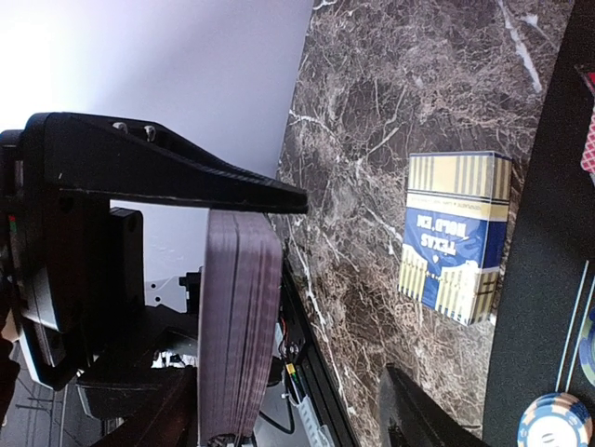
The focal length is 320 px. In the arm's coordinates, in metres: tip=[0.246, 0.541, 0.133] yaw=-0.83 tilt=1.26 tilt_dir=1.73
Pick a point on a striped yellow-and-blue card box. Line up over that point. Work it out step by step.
Striped yellow-and-blue card box: at (457, 190)
Going straight down, the gripper lands at: (503, 329)
Offset right in the picture ≈ -0.015 m
Offset up in the picture ≈ 0.075 m
Picture right, in the arm's axes = (cos(yaw), sin(yaw)) = (cos(-0.83), sin(-0.83)) = (0.675, -0.738)
Picture up, in the arm's axes = (-sin(yaw), cos(yaw)) = (0.738, 0.675)
Move = offset right · picture right + offset up · picture up = -0.015 · (0.675, -0.738) + 0.075 · (0.738, 0.675) = (0.045, 0.062) m
Goal = tip + move = (0.246, 0.541) + (0.045, 0.062) = (0.291, 0.603) m
Length of the move = √(0.045² + 0.062²) = 0.077 m
Already lined up (within 0.02 m)? 0.077 ≥ 0.02, so no
